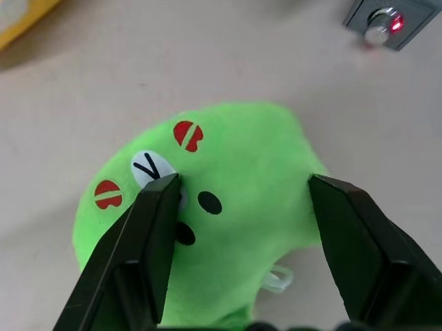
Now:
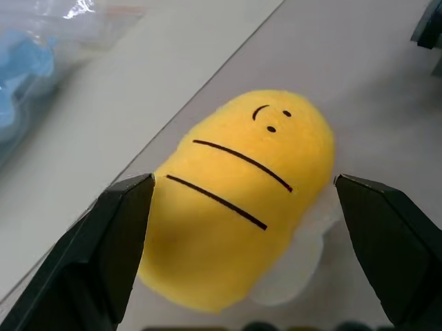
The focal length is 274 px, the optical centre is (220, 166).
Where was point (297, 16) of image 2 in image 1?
out of view
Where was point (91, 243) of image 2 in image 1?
on the gripper
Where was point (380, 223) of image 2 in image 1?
on the gripper
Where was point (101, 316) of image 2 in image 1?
on the gripper
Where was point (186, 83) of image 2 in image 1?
out of view
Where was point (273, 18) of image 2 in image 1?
out of view
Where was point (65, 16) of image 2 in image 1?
out of view
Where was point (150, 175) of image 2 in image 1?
on the gripper
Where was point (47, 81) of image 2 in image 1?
out of view
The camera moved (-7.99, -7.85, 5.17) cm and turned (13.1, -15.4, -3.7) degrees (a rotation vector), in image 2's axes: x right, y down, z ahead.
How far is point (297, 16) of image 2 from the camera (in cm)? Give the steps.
In image 1: out of view, so can't triangulate
Depth by eye ~ 20.5 cm
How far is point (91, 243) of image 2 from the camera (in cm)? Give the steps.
In image 1: it moves with the camera, so can't triangulate
Depth by eye ~ 6.0 cm
